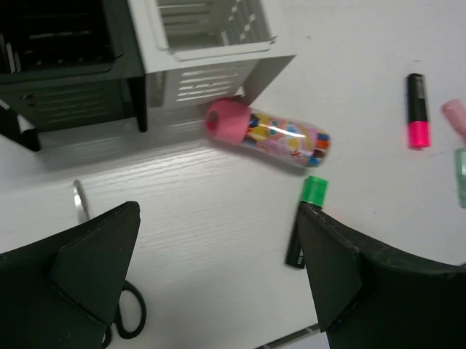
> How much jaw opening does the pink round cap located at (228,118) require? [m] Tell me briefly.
0.046 meters wide.
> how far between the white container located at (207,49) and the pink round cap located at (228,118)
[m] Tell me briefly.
Somewhere around 0.102 meters.
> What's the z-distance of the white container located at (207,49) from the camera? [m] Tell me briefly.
Roughly 0.185 meters.
